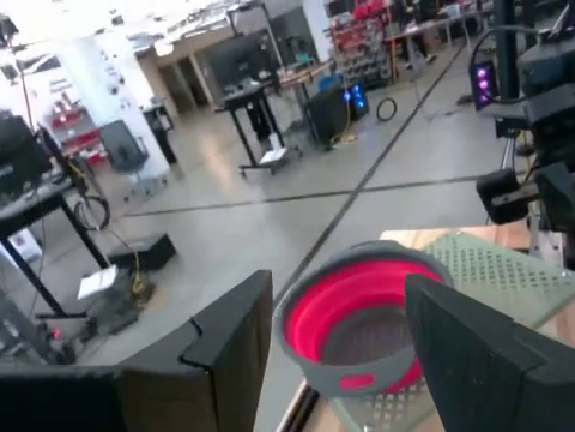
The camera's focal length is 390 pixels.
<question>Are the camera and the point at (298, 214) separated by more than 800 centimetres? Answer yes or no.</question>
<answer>no</answer>
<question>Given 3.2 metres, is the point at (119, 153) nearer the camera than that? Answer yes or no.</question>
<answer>no</answer>
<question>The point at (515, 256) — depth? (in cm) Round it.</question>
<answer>50 centimetres</answer>
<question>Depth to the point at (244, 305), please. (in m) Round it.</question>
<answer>0.08 metres</answer>
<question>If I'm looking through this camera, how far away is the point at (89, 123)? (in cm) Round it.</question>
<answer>515 centimetres</answer>
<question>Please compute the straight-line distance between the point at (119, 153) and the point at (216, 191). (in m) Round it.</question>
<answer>1.62 metres</answer>
